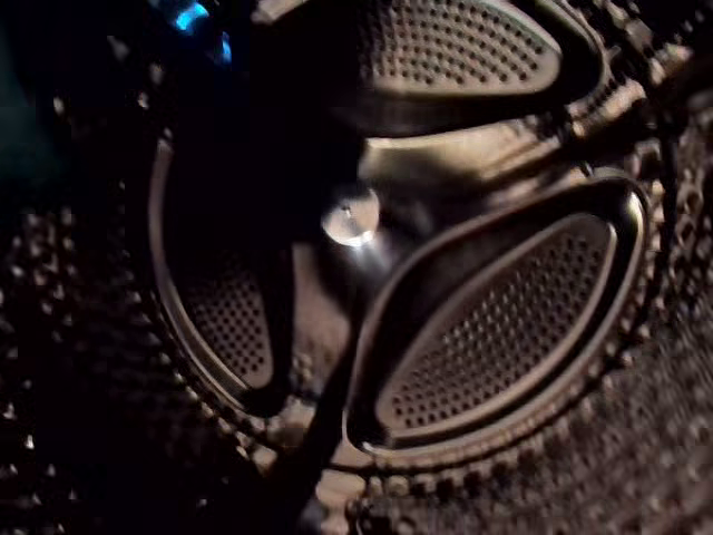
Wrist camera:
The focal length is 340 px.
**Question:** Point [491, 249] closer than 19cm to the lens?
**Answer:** yes

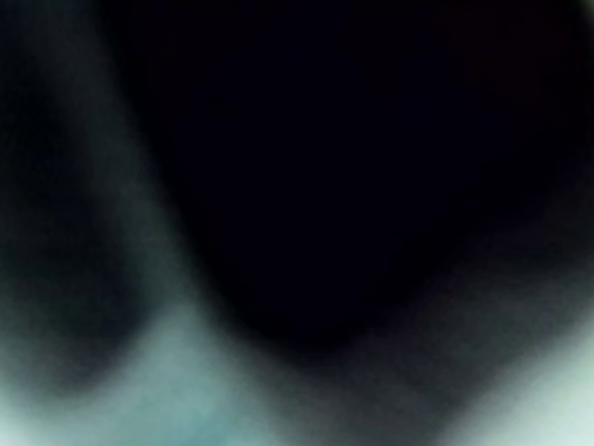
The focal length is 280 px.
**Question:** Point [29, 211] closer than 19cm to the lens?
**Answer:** yes

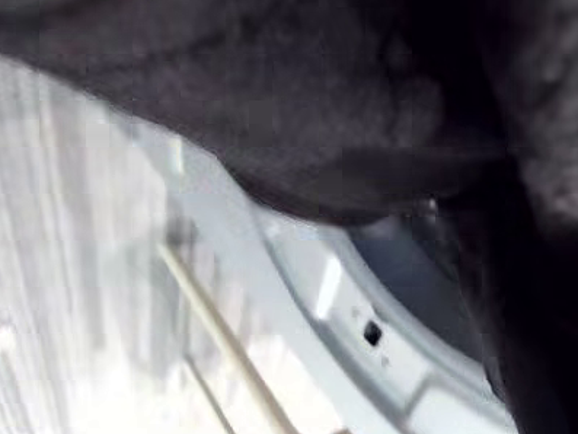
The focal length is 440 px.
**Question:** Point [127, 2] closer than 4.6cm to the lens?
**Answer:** no

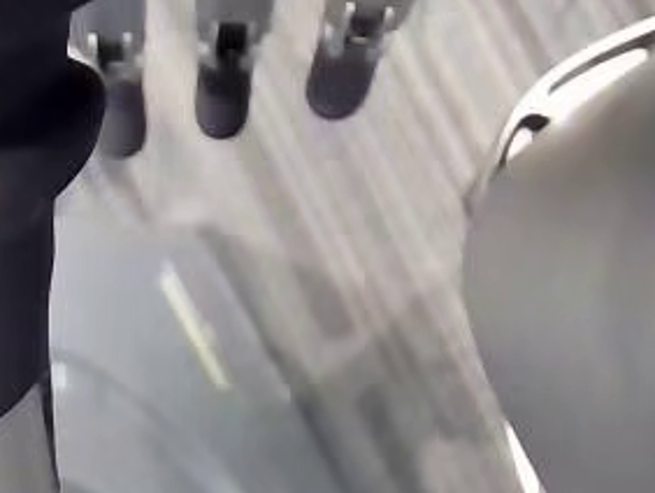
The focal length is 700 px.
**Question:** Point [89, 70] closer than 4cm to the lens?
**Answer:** no

